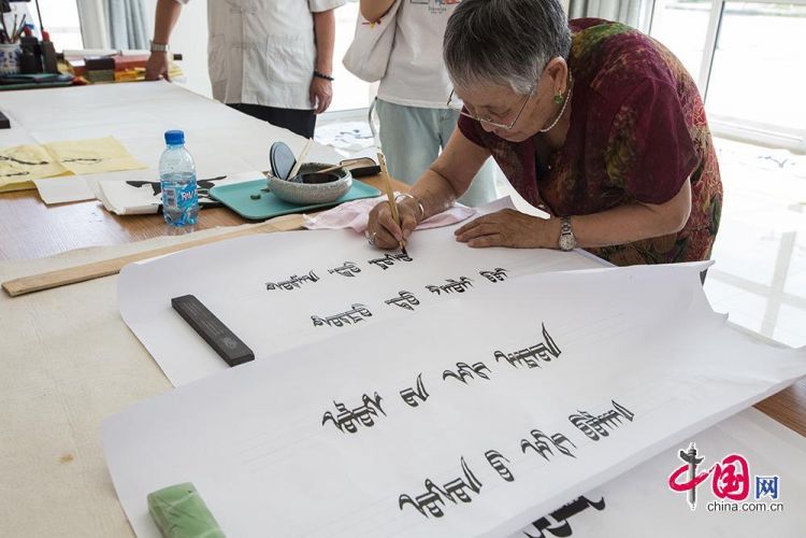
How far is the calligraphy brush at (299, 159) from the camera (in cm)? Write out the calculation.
Opposite edges: (311, 138), (288, 180)
Real size parallel to the image plane ~ 9.7 cm
Apparent size = sqrt((311 - 288)**2 + (180 - 138)**2) = 48 px
Focal length ~ 690 px
Depth = focal length * real size / apparent size = 690 * 9.7 / 48 = 139.4 cm
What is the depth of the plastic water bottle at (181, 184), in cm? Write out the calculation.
Opposite edges: (173, 129), (182, 227)
Real size parallel to the image plane ~ 18.1 cm
Apparent size = sqrt((182 - 173)**2 + (227 - 129)**2) = 98 px
Depth = focal length * real size / apparent size = 690 * 18.1 / 98 = 127.4 cm
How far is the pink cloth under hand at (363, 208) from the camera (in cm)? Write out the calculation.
Opposite edges: (303, 220), (476, 209)
Real size parallel to the image plane ~ 31.5 cm
Apparent size = sqrt((476 - 303)**2 + (220 - 209)**2) = 173 px
Depth = focal length * real size / apparent size = 690 * 31.5 / 173 = 125.6 cm
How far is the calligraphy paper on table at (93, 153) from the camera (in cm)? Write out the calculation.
Opposite edges: (44, 145), (143, 167)
Real size parallel to the image plane ~ 24.8 cm
Apparent size = sqrt((143 - 44)**2 + (167 - 145)**2) = 101 px
Depth = focal length * real size / apparent size = 690 * 24.8 / 101 = 169.4 cm
